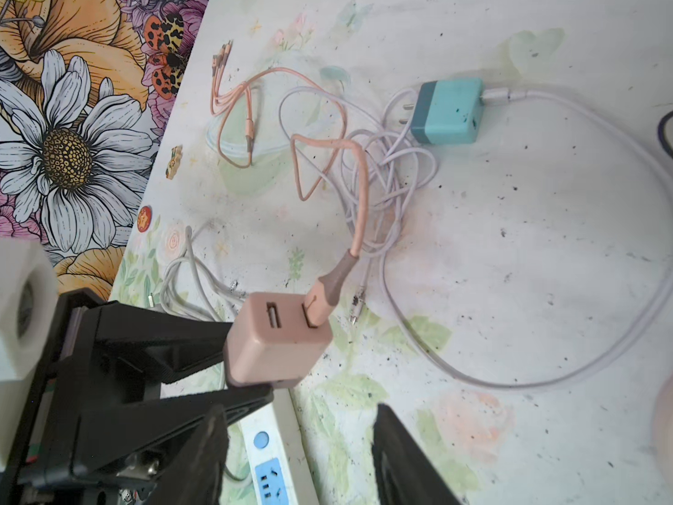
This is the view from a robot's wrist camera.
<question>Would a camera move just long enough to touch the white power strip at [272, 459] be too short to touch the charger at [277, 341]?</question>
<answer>no</answer>
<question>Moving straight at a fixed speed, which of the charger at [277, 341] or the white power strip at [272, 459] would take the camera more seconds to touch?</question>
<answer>the white power strip</answer>
